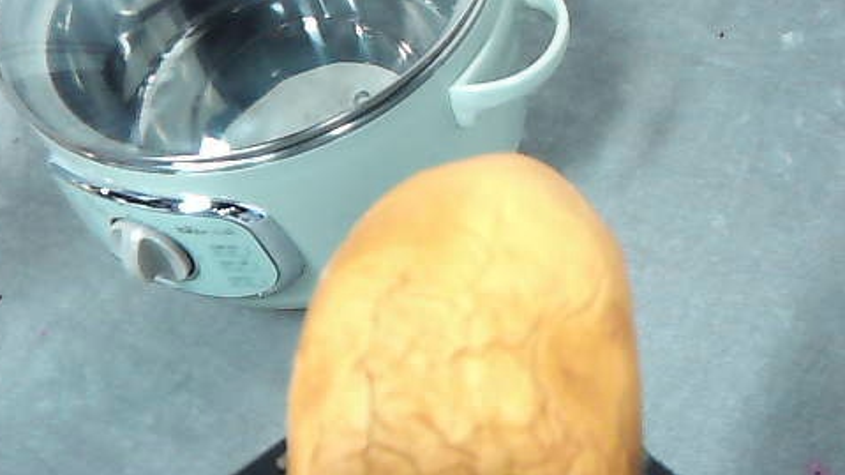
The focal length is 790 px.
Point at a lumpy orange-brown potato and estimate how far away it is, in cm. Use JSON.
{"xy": [466, 387], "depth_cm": 9.3}
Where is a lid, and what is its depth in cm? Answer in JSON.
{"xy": [154, 64], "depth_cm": 45.0}
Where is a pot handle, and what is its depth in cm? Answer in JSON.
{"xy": [471, 99], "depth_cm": 34.0}
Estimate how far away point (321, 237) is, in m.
0.359
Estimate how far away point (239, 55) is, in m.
0.471
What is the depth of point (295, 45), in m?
0.481
